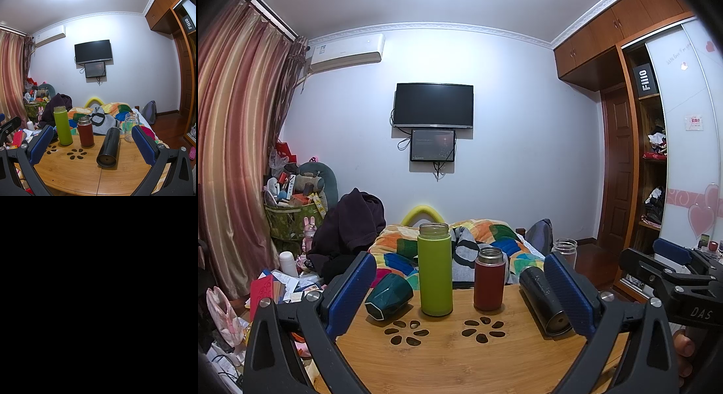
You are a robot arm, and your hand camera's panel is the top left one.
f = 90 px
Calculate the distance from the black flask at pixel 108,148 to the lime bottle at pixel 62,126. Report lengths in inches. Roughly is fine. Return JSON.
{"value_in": 9}

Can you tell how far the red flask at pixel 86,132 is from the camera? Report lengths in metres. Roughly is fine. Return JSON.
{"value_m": 0.36}

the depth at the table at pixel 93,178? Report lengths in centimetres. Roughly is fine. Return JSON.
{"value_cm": 19}

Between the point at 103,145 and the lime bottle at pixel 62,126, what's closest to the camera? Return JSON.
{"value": "point at 103,145"}

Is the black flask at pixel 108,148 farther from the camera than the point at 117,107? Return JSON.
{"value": false}

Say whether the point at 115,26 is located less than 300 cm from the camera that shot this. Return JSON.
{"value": true}

